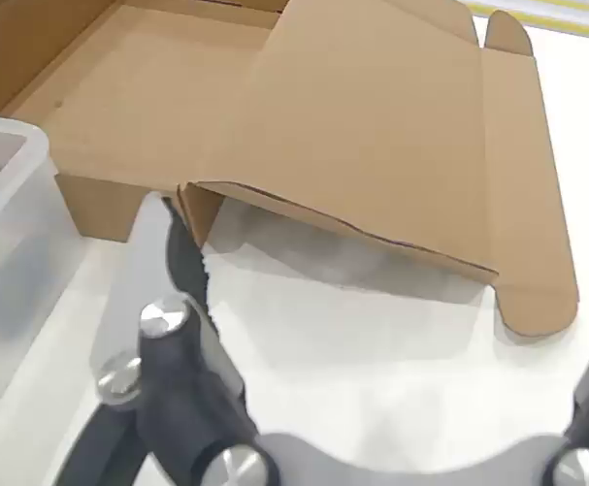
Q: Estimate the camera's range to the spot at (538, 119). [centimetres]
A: 40.0
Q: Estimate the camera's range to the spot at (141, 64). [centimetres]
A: 45.9
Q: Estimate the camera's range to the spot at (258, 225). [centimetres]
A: 35.1
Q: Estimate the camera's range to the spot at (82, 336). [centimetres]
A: 31.2
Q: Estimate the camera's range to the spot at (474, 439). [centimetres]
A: 26.1
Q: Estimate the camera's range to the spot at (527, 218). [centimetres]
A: 33.6
